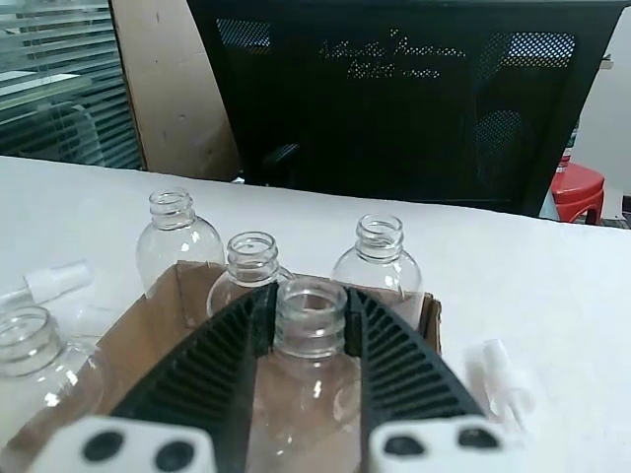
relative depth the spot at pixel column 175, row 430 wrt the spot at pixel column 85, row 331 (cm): -22.3
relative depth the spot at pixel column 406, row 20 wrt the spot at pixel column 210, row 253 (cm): 23.1
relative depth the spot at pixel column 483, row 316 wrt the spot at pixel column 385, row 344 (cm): 22.3
